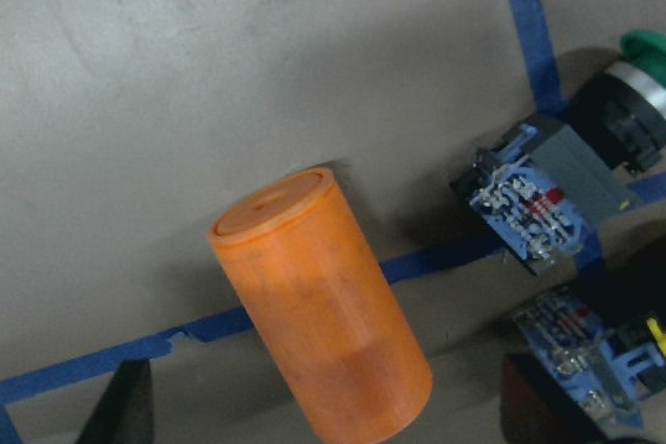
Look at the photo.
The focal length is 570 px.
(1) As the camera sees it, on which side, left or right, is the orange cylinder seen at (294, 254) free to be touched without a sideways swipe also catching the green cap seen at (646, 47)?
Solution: left
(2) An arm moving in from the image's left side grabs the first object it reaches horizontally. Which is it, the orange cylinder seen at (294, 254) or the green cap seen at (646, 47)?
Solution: the orange cylinder
